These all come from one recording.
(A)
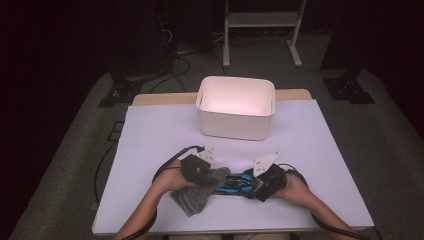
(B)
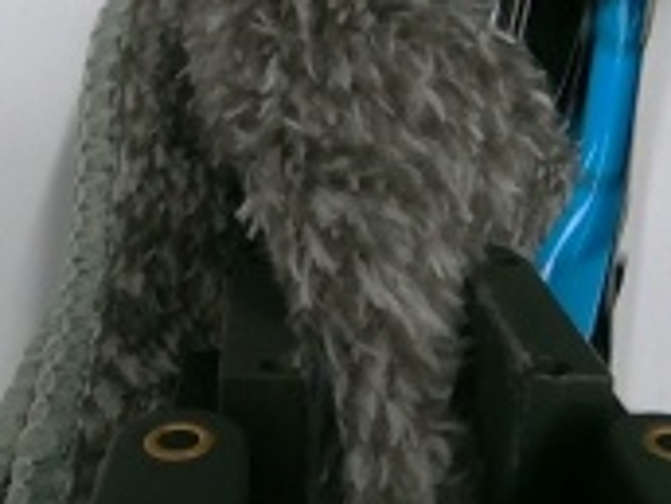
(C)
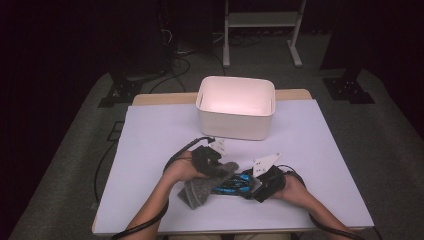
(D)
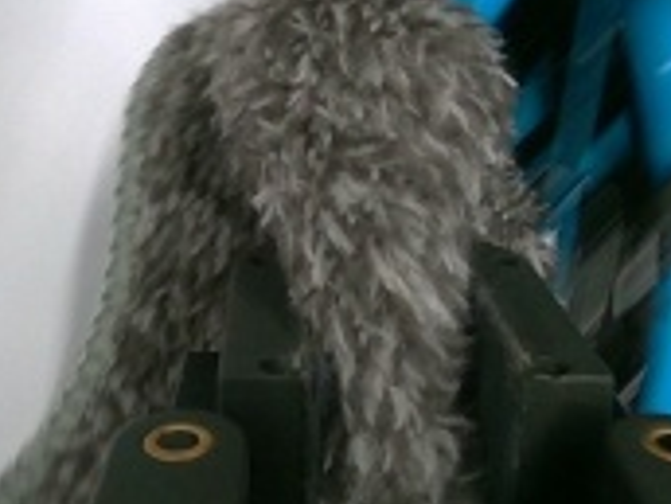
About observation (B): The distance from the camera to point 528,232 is ten centimetres.
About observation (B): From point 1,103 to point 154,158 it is six centimetres.
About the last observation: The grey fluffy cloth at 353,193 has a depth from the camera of eight centimetres.
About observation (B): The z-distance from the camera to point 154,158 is ten centimetres.
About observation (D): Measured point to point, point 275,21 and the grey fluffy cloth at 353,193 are two centimetres apart.
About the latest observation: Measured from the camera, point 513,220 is nine centimetres away.
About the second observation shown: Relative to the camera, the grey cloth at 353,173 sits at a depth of nine centimetres.
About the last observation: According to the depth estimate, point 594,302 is fourteen centimetres from the camera.
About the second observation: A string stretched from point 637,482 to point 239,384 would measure three centimetres.
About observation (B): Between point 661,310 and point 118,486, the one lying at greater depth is point 661,310.
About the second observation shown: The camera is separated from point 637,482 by seven centimetres.
